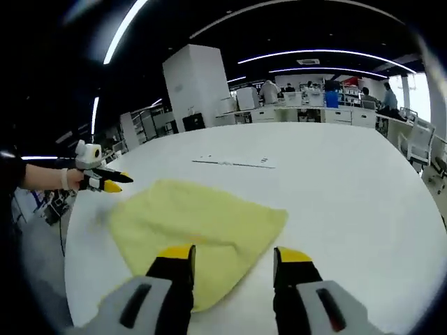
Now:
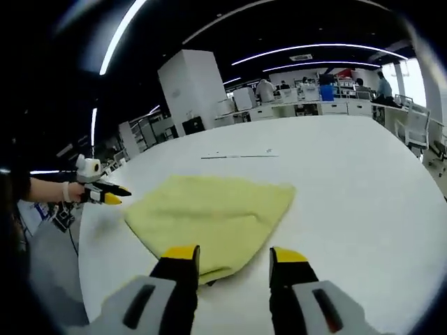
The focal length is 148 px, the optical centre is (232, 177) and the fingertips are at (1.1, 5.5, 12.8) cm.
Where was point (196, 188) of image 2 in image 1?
[181, 198]
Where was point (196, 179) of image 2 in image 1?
[183, 188]
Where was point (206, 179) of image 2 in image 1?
[194, 189]
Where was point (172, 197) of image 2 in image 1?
[156, 206]
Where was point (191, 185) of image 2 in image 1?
[177, 194]
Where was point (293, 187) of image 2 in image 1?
[284, 211]
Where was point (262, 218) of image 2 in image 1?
[245, 247]
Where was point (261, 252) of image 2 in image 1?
[240, 285]
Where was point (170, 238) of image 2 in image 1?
[151, 254]
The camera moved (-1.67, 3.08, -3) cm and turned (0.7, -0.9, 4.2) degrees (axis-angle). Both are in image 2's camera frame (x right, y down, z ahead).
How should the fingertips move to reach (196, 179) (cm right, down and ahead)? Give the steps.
Same point in image 1: (183, 188)
Lens distortion: small
Corrected for the turn = (183, 188) rotated by (-0.7, 0.9, -4.2) degrees = (187, 193)
Parallax in y = 193 - 179 = 14 px
Pixels from centre = 193 - 177 = 16 px
Depth = (focal length · move down - pixels from centre · move ahead) / parallax = (148 · 3.08 - 16 · (-3)) / 14 = (455.84 - (-48)) / 14 = 503.84 / 14 = 36.0 cm
Right of the camera = (x - centre x) · depth / focal length = (196 - 232) · 36.0 / 148 = -8.8 cm
Down from the camera = (y - centre y) · depth / focal length = (179 - 177) · 36.0 / 148 = 0.5 cm
From the fingertips = (right, down, depth) - fingertips = (-8.8, 0.5, 36.0) - (1.1, 5.5, 12.8) = (-9.9, -5.0, 23.2) cm
Between the fingers? no
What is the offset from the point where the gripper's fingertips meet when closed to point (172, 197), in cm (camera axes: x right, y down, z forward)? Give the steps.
Same point in image 1: (156, 206)
Lens distortion: too large to triangulate
Depth by eye ≈ 31.8 cm
Right of the camera ≈ -13.7 cm
Down from the camera ≈ 4.5 cm
From the fingertips = (right, down, depth) - fingertips = (-13.7, 4.5, 31.8) - (1.1, 5.5, 12.8) = (-14.8, -1.0, 19.0) cm
Between the fingers? no
